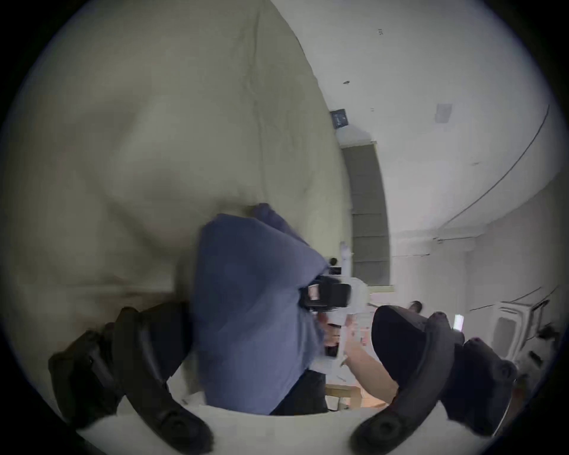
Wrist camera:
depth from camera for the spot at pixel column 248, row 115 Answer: About 14 cm from the camera.
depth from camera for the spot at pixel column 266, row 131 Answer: It's 18 cm away.
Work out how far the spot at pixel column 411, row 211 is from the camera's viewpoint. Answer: I'd say 266 cm.
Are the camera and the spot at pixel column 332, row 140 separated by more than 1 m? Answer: nope
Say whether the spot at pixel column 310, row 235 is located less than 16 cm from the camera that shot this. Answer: nope
